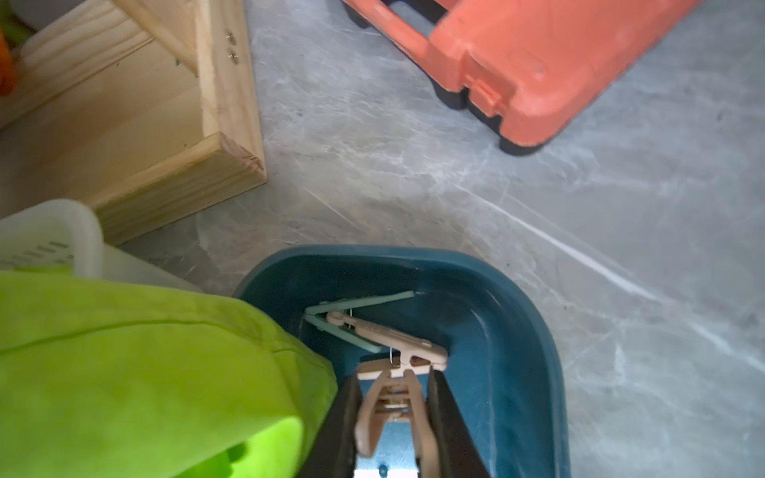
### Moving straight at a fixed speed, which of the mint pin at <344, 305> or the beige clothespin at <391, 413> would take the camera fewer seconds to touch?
The beige clothespin.

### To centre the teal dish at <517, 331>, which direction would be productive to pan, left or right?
Right.

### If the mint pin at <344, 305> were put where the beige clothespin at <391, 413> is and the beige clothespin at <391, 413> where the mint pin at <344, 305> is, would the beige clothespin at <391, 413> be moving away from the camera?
Yes.

